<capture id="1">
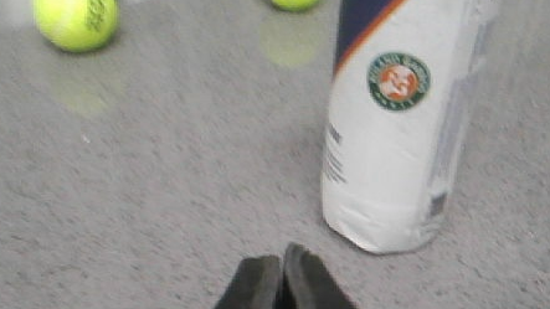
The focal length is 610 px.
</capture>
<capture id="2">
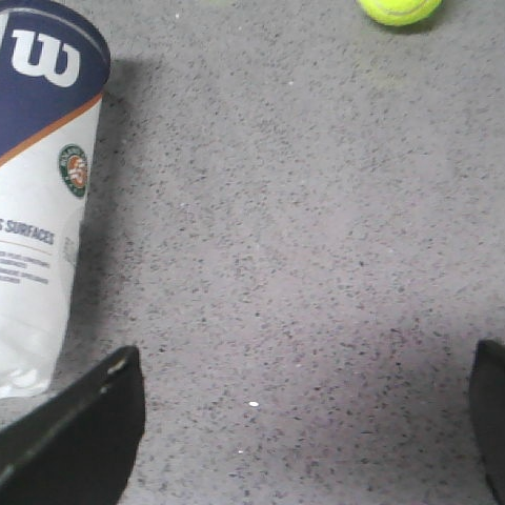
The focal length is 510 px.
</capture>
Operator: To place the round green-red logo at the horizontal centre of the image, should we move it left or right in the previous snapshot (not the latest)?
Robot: left
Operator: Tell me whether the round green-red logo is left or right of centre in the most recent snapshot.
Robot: left
